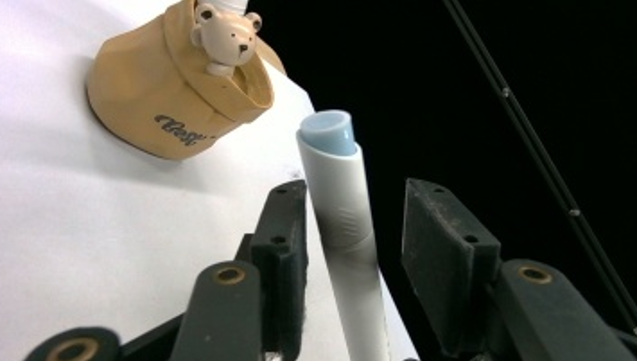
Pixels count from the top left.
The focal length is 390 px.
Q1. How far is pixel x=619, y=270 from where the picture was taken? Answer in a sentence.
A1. The z-distance from the camera to pixel x=619, y=270 is 979mm.

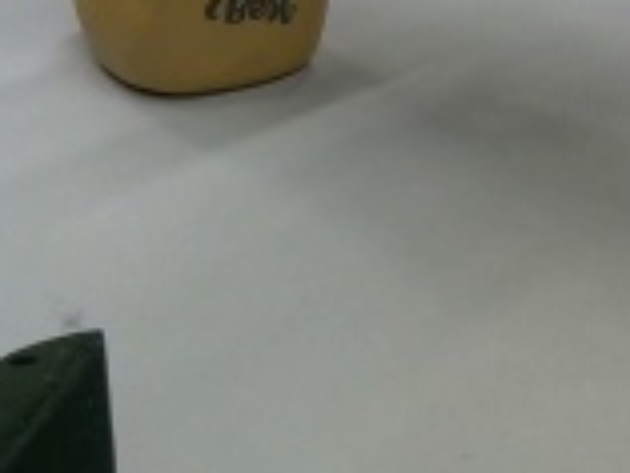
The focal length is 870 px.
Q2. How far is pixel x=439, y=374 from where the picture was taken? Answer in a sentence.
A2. The z-distance from the camera to pixel x=439, y=374 is 211mm.

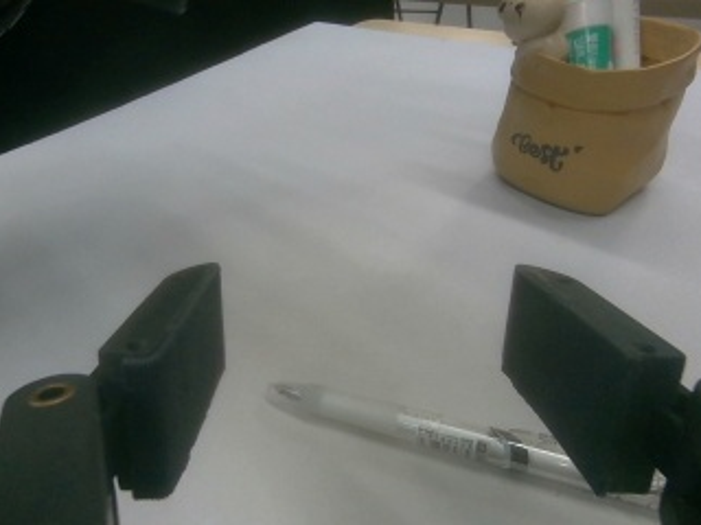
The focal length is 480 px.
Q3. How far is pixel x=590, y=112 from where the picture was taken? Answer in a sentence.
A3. The z-distance from the camera to pixel x=590, y=112 is 221mm.

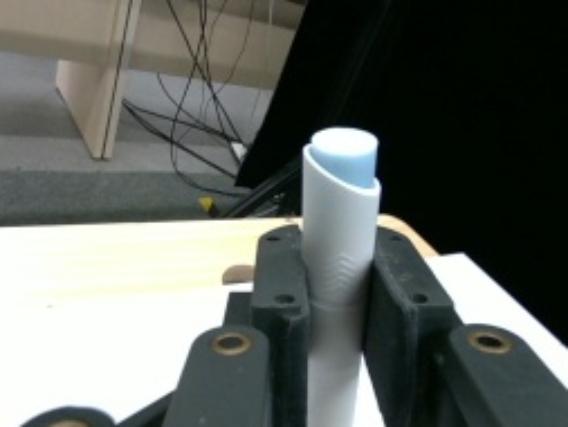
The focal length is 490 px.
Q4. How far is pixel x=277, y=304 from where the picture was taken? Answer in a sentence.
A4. The z-distance from the camera to pixel x=277, y=304 is 79mm.

